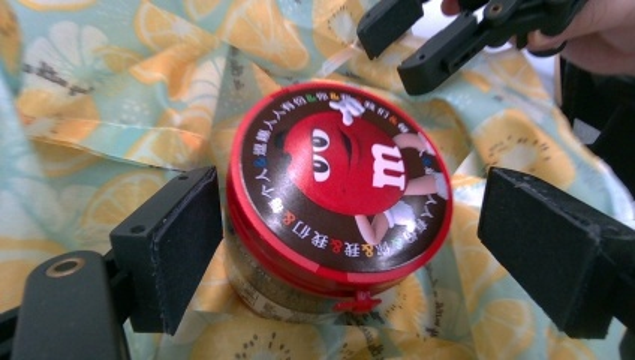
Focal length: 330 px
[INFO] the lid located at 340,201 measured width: 63 millimeters
